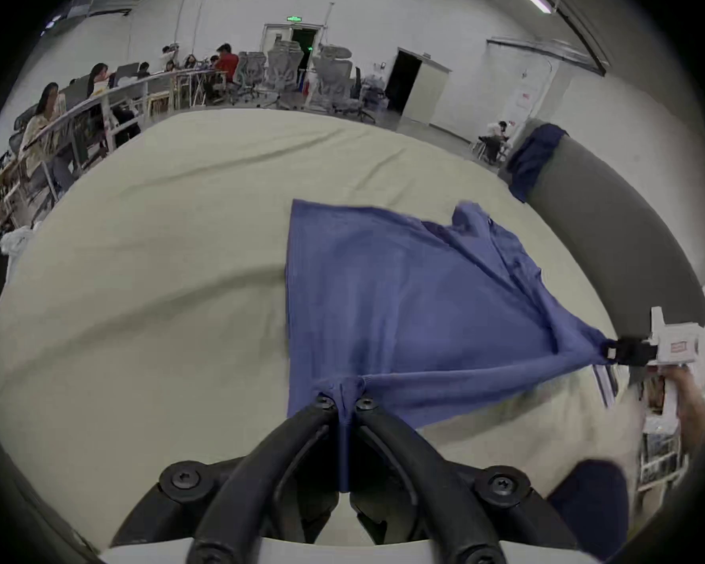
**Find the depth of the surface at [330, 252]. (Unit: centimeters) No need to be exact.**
Roughly 25 centimeters from the viewpoint.

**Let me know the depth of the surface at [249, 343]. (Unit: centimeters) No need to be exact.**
21 centimeters or so.

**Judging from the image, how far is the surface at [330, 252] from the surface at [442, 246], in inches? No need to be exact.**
The distance is about 9 inches.

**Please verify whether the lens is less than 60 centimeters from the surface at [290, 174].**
Yes

